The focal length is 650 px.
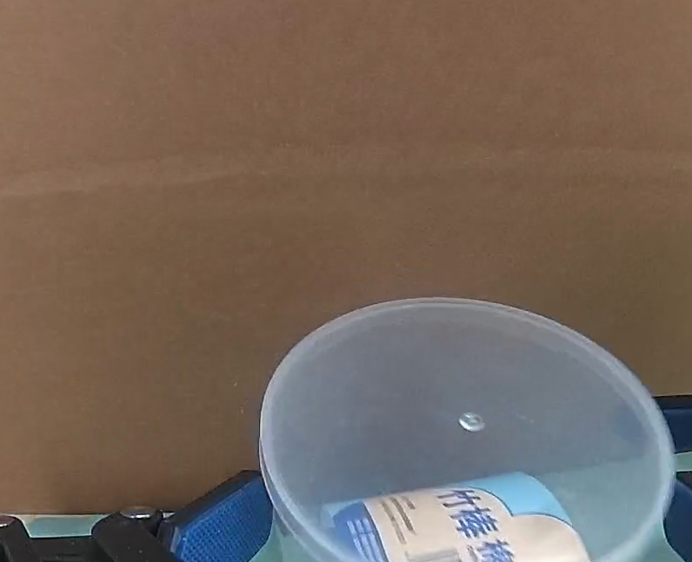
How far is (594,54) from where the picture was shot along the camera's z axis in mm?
175

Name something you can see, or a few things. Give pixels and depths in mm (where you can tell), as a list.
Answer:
- clear plastic cup (465, 426)
- tall cardboard sheet (475, 78): 177 mm

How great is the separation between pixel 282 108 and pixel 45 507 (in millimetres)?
180

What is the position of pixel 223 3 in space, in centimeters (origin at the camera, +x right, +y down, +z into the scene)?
(-3.5, -7.4, 16.2)

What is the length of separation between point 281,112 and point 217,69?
0.022 meters

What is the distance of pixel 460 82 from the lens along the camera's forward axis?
0.582 feet

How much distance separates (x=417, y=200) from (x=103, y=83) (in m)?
0.099

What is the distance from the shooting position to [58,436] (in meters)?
0.217

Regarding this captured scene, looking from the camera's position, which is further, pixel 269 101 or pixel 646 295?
pixel 646 295

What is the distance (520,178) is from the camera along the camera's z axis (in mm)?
193

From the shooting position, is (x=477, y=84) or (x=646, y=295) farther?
(x=646, y=295)

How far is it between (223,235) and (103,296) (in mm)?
44

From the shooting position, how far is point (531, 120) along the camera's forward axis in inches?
7.26

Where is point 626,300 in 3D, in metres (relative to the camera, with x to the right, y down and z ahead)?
(0.100, 0.006, 0.217)

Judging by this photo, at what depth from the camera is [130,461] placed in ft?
0.742

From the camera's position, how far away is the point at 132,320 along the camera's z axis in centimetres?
20.1

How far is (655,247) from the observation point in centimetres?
20.8
